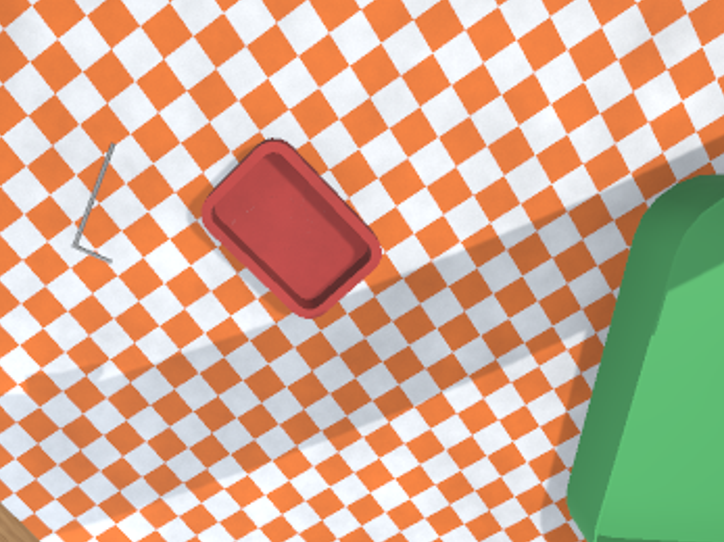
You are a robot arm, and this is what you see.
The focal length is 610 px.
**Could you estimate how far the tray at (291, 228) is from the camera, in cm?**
Roughly 41.6cm

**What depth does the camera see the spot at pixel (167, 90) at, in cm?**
Roughly 38.1cm

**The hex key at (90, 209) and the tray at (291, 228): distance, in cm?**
Roughly 13.8cm

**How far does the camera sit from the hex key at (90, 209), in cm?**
Roughly 39.6cm

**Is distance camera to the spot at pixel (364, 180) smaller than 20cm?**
No

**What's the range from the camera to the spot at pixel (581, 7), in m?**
Roughly 0.399m

